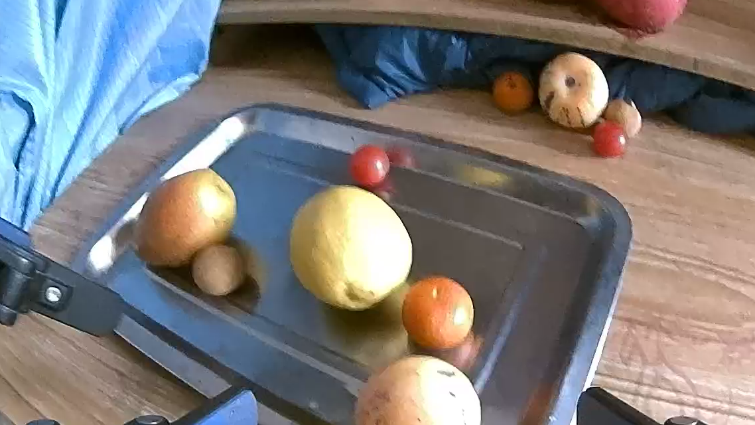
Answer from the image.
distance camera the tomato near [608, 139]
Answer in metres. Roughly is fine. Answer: About 0.29 m.
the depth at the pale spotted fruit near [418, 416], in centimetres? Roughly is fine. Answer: 16 cm, roughly.
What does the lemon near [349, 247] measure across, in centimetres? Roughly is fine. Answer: Looks like 5 cm.
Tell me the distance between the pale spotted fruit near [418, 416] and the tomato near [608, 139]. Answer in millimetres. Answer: Looks like 224 mm.
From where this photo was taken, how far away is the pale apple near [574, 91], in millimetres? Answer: Maybe 298 mm.
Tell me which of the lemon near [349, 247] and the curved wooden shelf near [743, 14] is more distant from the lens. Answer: Probably the curved wooden shelf.
